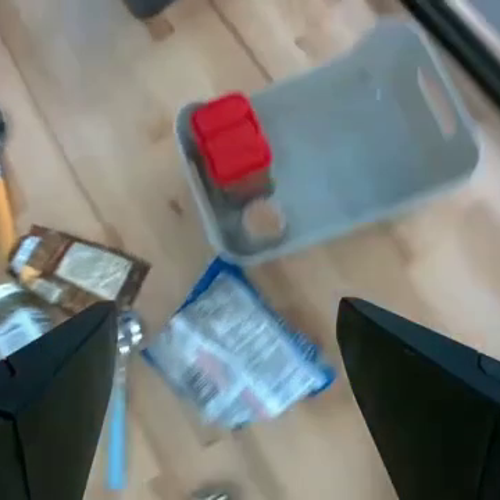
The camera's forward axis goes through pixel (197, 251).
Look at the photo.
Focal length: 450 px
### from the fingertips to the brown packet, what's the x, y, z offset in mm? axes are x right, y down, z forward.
(-125, 3, 315)

